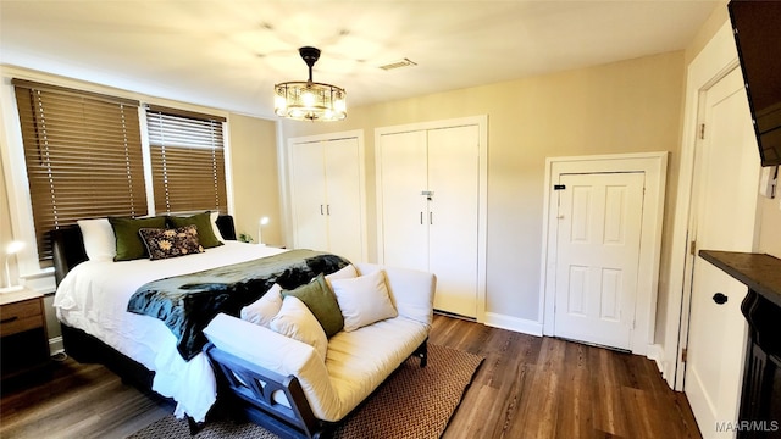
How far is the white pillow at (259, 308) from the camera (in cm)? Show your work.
Edges: (275, 283), (253, 323)
True span ≈ 25.9 cm
Span in the image = sqrt((275 - 253)^2 + (323 - 283)^2) = 46 px
Focal length ≈ 330 px
Depth = focal length * true span / span in the image = 330 * 25.9 / 46 = 185.8 cm
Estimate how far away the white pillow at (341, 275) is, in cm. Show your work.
Edges: (327, 283), (356, 268)
True span ≈ 24.5 cm
Span in the image = sqrt((356 - 327)^2 + (283 - 268)^2) = 33 px
Depth = focal length * true span / span in the image = 330 * 24.5 / 33 = 245.0 cm
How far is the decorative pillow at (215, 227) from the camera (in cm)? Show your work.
Edges: (214, 211), (221, 244)
True span ≈ 36.9 cm
Span in the image = sqrt((221 - 214)^2 + (244 - 211)^2) = 34 px
Depth = focal length * true span / span in the image = 330 * 36.9 / 34 = 358.1 cm
